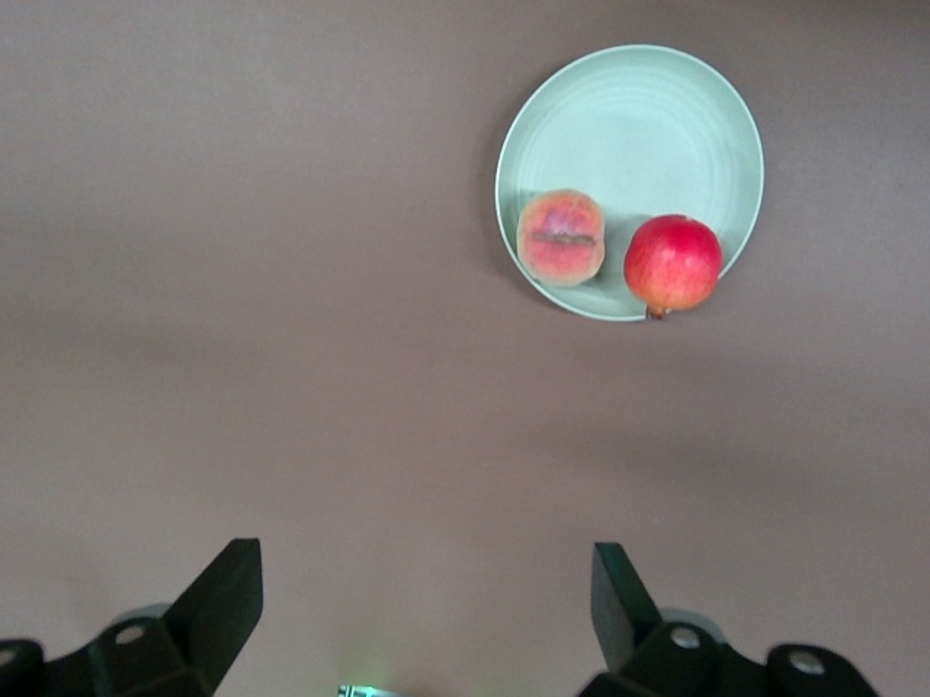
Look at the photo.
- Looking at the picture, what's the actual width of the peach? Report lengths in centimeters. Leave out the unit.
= 7.1
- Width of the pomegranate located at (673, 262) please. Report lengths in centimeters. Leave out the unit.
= 7.7
